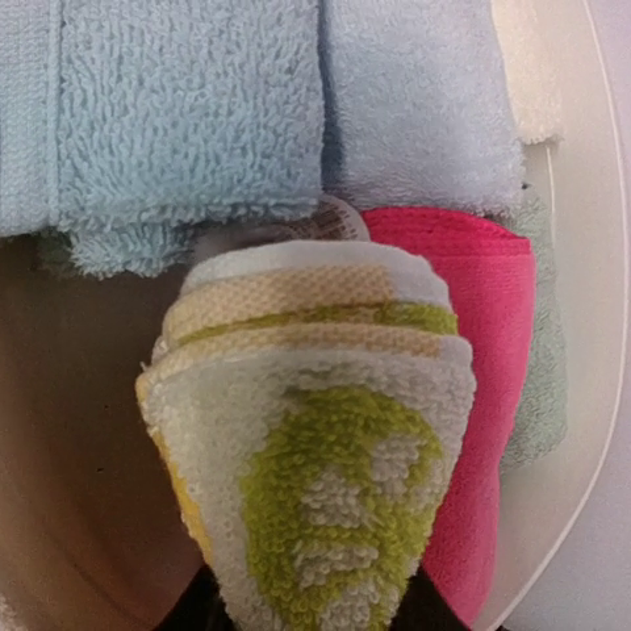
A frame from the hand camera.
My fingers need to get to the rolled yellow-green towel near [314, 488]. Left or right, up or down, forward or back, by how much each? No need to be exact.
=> 0.00 metres right; 0.04 metres up; 0.02 metres back
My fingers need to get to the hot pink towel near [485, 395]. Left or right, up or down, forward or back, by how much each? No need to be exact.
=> 0.05 metres right; 0.01 metres up; 0.04 metres forward
